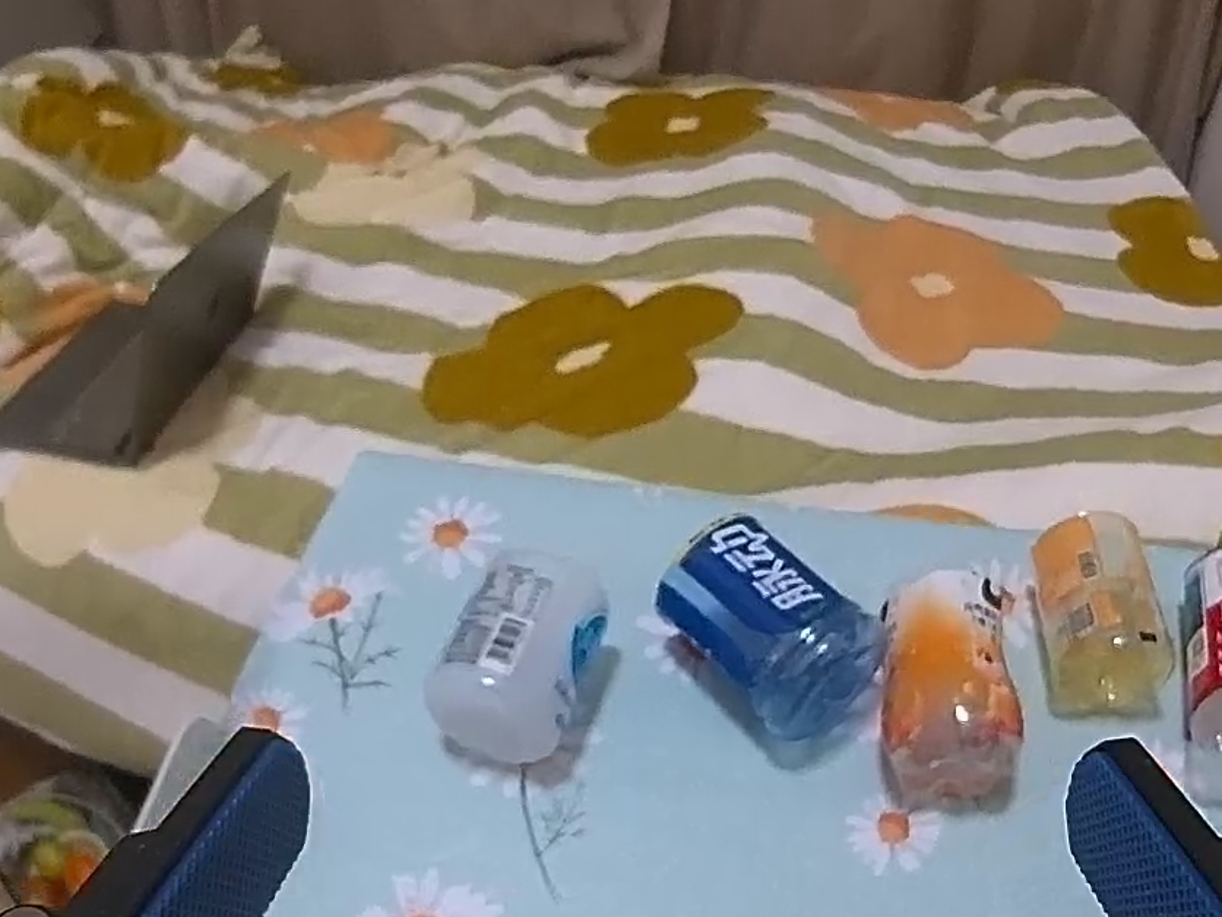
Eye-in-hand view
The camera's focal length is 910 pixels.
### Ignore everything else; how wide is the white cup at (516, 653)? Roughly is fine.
The real-world width of the white cup at (516, 653) is close to 0.06 metres.

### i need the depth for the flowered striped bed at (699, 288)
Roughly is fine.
The flowered striped bed has a depth from the camera of 0.90 metres.

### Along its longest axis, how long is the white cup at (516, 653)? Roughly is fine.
The longest side of the white cup at (516, 653) is approximately 0.10 metres.

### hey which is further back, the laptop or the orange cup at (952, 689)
In terms of distance to the camera, between the laptop and the orange cup at (952, 689) the larger belongs to the laptop.

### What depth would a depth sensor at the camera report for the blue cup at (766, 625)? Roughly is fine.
The camera sees the blue cup at (766, 625) at a depth of 0.36 metres.

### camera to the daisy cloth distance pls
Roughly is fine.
The depth of the daisy cloth is 0.33 metres.

